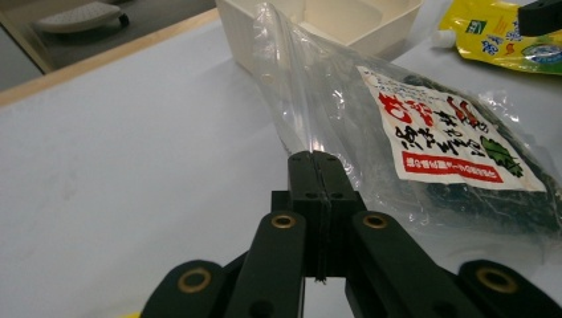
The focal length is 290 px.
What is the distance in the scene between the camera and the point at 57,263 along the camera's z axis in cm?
22.6

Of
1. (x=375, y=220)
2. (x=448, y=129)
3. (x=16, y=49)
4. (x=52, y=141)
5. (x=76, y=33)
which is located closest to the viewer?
(x=375, y=220)

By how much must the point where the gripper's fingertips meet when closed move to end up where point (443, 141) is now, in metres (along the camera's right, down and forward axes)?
(0.096, -0.019, 0.074)

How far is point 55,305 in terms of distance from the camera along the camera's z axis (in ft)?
0.680

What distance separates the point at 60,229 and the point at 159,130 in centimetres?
12.5

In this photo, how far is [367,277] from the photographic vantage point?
0.067 metres

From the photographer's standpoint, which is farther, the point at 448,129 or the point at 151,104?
the point at 151,104

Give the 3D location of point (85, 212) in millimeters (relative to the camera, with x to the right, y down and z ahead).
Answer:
(-173, 47, 252)

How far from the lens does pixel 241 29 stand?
0.290 m

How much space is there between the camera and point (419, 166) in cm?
16.7

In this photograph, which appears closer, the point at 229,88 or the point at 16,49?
the point at 229,88

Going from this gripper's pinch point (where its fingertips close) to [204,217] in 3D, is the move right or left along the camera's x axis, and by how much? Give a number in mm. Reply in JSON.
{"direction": "left", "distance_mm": 74}

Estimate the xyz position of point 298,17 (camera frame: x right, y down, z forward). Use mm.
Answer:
(25, -199, 403)

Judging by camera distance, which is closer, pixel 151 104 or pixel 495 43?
pixel 151 104

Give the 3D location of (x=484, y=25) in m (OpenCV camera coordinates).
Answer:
(0.268, -0.176, 0.377)

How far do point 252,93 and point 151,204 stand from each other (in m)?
0.163

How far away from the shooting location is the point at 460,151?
18.7cm

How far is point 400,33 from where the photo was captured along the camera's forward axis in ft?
1.162

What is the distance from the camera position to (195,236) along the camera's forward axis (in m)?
0.234

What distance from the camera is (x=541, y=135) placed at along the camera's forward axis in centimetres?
27.6

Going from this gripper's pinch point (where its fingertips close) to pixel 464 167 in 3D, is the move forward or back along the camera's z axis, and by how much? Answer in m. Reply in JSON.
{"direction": "forward", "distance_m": 0.066}

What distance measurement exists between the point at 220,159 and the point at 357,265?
222 millimetres

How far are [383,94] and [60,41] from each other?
1.982 metres

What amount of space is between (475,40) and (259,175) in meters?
0.326

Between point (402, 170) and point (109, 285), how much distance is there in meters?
0.222

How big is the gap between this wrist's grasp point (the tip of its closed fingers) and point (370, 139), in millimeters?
71

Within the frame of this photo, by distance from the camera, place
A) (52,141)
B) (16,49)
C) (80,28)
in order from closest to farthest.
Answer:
(52,141)
(16,49)
(80,28)
